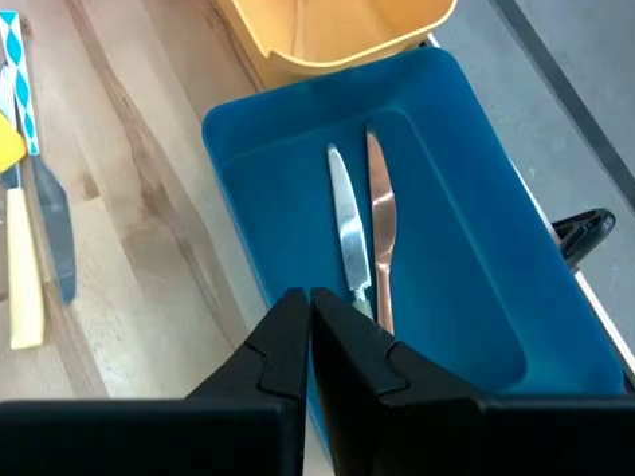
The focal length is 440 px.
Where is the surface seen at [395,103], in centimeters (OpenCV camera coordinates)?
(6.2, -10.9, 36.1)

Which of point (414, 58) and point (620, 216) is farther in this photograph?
point (620, 216)

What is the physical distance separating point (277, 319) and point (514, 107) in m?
1.610

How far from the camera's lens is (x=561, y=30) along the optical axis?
1633mm

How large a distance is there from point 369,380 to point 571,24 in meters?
1.986

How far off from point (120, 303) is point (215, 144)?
0.126m

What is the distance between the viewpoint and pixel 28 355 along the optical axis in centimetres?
26.2

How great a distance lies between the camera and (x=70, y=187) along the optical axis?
0.294 meters

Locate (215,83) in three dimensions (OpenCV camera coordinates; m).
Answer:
(-0.081, -0.122, 0.339)

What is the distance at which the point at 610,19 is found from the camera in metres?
1.698

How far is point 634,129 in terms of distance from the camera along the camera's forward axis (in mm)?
1582

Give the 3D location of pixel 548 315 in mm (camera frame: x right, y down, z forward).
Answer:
(156, 53, 314)

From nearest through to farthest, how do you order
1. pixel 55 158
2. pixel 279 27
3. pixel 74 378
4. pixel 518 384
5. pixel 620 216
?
pixel 74 378
pixel 55 158
pixel 518 384
pixel 279 27
pixel 620 216

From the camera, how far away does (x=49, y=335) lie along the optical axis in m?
0.267

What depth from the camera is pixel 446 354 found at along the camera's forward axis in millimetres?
325

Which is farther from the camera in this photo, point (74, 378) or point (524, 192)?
point (524, 192)

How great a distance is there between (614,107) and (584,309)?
5.337 feet

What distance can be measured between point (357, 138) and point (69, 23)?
24.7 cm

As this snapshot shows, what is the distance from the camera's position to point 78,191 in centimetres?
29.4

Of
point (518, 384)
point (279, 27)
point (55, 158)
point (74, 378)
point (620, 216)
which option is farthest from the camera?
point (620, 216)

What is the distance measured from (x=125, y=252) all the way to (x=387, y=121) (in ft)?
0.748

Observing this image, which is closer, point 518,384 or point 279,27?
point 518,384

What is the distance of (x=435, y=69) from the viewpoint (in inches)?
12.54
